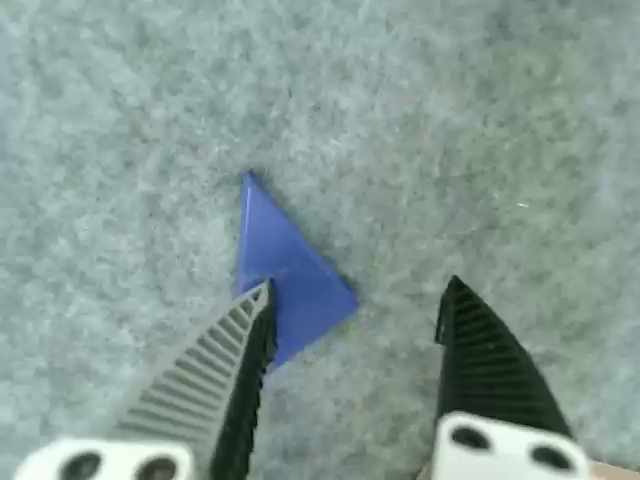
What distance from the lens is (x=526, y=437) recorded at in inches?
2.91

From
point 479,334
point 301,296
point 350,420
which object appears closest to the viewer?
point 479,334

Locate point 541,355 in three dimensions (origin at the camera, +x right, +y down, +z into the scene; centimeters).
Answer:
(7.3, 3.8, 14.9)

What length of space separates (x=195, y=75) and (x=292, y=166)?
0.03 metres

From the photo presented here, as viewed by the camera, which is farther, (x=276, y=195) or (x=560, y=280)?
(x=560, y=280)

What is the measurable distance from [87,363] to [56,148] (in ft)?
0.20

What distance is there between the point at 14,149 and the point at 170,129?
36mm

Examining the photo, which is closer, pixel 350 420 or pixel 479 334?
pixel 479 334

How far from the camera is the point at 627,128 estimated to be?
4.95 inches

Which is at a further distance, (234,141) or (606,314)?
(606,314)

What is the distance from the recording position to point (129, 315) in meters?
0.12

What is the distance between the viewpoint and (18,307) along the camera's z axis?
0.389 ft

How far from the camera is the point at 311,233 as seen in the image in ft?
0.40

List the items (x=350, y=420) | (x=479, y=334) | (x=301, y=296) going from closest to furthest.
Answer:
1. (x=479, y=334)
2. (x=301, y=296)
3. (x=350, y=420)

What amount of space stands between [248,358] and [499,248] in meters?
0.08

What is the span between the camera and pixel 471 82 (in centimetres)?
11.6

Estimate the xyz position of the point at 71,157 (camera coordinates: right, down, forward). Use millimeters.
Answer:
(-59, -20, 108)

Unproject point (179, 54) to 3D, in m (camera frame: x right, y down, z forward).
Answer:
(-0.032, -0.042, 0.103)

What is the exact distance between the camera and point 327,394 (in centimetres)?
14.2

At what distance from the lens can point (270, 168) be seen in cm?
11.5

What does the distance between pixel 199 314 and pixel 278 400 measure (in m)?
0.04

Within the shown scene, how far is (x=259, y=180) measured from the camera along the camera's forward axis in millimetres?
116

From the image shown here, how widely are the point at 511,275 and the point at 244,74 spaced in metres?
0.10
